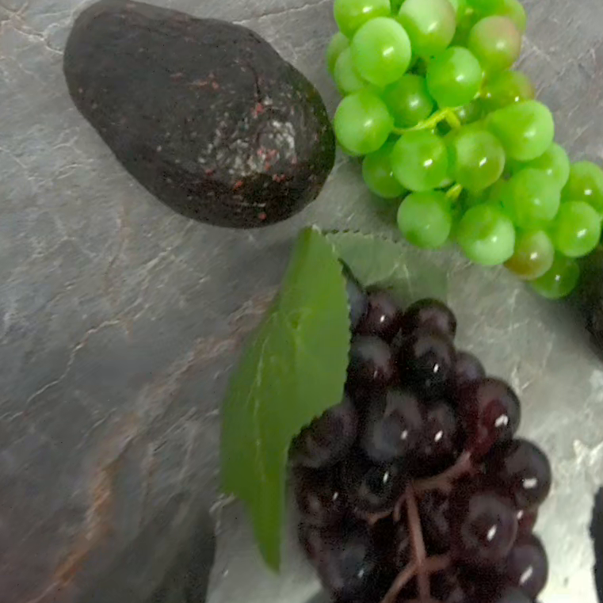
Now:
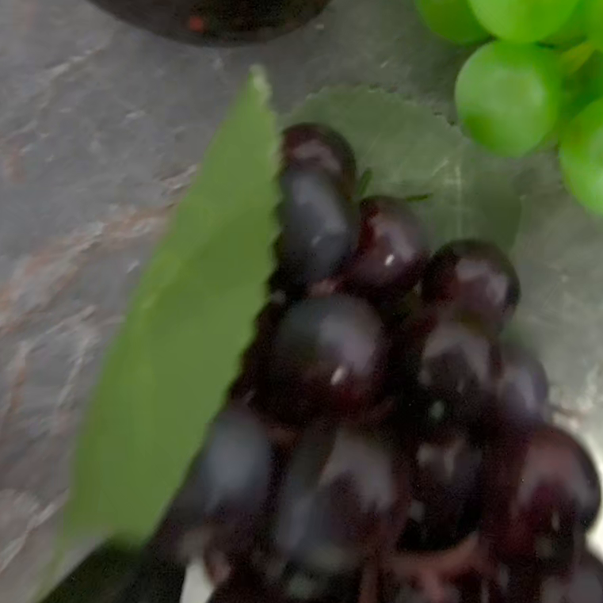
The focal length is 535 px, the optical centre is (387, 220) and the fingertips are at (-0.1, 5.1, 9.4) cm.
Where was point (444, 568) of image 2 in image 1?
[450, 476]
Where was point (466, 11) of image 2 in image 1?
[395, 181]
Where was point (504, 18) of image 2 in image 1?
[415, 181]
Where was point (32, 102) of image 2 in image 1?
[137, 286]
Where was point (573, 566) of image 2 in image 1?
[517, 445]
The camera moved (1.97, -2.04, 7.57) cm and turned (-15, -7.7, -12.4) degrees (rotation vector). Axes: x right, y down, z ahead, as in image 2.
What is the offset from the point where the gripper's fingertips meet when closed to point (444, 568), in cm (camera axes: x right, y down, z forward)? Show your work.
Same point in image 1: (450, 476)
Lens distortion: small
Corrected for the turn = (450, 476) rotated by (15, 7.7, 12.4) degrees = (477, 338)
Shift in y = 338 - 568 = -230 px
Pixels from centre = 338 - 220 = 118 px
Depth = (focal length * move down - pixels from centre * move ahead) / shift = (535 * (-2.04) - 118 * 7.57) / (-230) = (-1091.4 - 893.26) / (-230) = -1984.66 / (-230) = 8.6 cm
Right of the camera ≈ 0.9 cm
Down from the camera ≈ 5.3 cm
Offset = (right, down, depth) - fingertips = (0.9, 5.3, 8.6) - (-0.1, 5.1, 9.4) = (1.0, 0.2, -0.8) cm
Between the fingers? yes
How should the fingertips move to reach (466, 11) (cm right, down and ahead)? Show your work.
Same point in image 1: (395, 181)
Lens distortion: small, but non-square pixels can throw off triangulation
Depth by eye ≈ 9.4 cm
Right of the camera ≈ 1.4 cm
Down from the camera ≈ -3.4 cm
Offset = (right, down, depth) - fingertips = (1.4, -3.4, 9.4) - (-0.1, 5.1, 9.4) = (1.5, -8.5, 0.0) cm
Between the fingers? no
